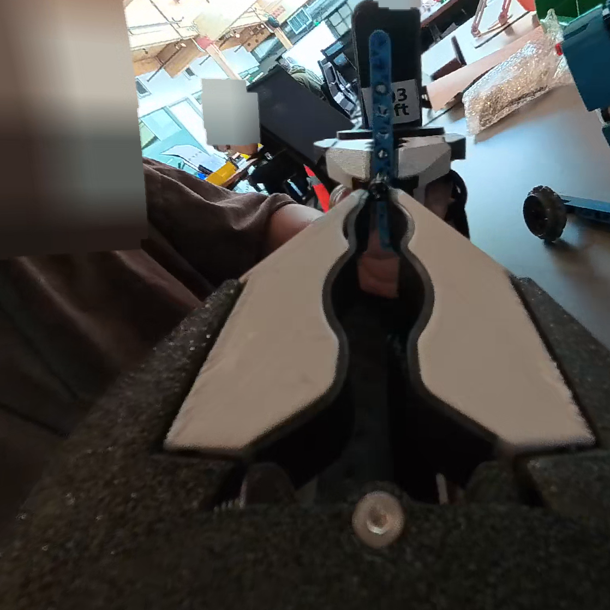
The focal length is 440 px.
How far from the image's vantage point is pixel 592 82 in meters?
0.211

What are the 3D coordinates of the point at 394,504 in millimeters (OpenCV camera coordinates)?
(12, 24, 58)

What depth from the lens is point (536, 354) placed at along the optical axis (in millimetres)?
73

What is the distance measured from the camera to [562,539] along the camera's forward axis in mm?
50

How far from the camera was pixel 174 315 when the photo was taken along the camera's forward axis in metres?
0.395

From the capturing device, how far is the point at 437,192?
0.254 m

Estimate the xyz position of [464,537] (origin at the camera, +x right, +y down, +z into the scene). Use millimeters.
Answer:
(19, 26, 52)

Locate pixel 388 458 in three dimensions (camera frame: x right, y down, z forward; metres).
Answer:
(0.046, 0.076, 0.239)

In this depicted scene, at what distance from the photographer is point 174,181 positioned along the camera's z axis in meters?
0.464

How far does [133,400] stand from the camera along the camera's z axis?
0.259 ft

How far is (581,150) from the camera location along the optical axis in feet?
1.095

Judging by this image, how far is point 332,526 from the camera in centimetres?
5.6
